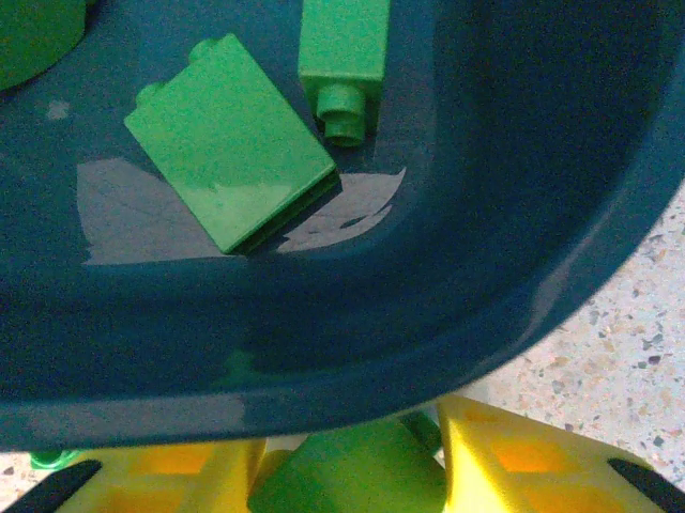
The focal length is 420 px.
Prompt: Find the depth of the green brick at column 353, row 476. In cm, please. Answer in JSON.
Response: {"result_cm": 7.4}

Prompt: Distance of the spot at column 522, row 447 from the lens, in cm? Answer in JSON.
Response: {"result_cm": 7.0}

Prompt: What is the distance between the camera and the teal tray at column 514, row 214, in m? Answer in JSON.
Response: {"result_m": 0.059}

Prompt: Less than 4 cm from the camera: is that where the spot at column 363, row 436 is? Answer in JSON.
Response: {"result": false}

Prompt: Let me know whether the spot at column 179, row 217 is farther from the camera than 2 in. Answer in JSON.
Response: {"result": true}

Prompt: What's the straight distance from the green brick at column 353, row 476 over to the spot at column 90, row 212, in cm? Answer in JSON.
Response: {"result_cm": 9.0}

